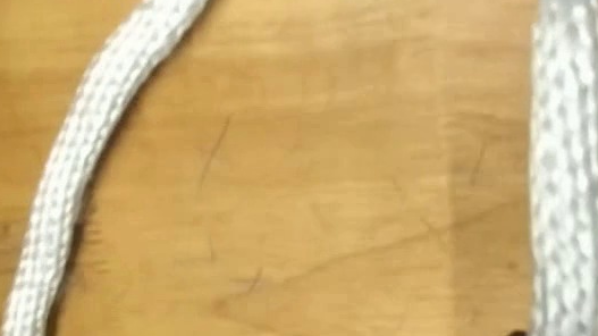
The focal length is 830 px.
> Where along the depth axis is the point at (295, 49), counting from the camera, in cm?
22.6 cm
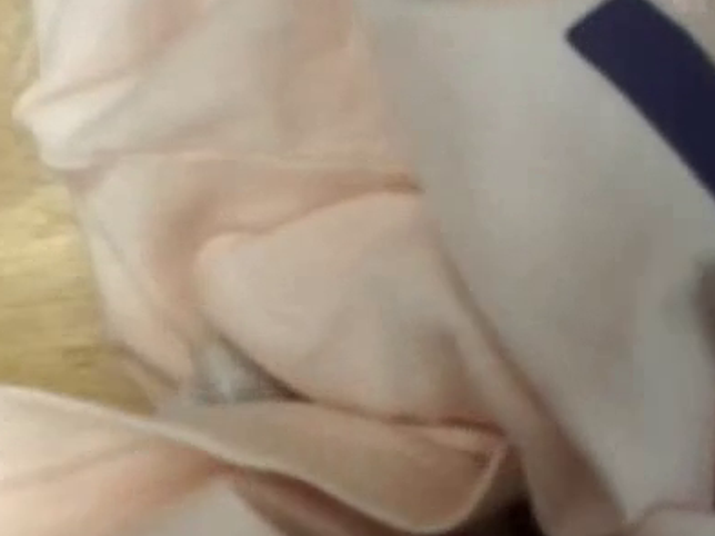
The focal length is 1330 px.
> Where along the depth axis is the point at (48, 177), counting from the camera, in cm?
20.1 cm
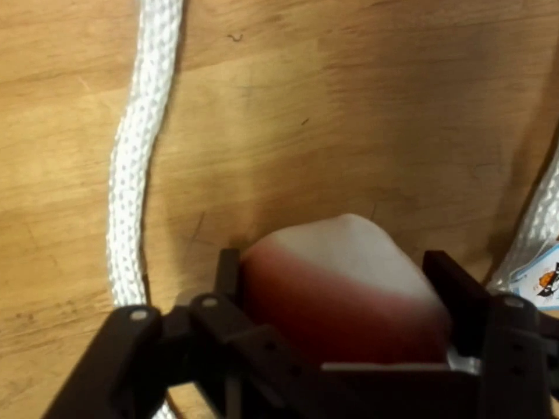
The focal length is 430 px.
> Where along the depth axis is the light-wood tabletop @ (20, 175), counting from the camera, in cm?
16.5 cm
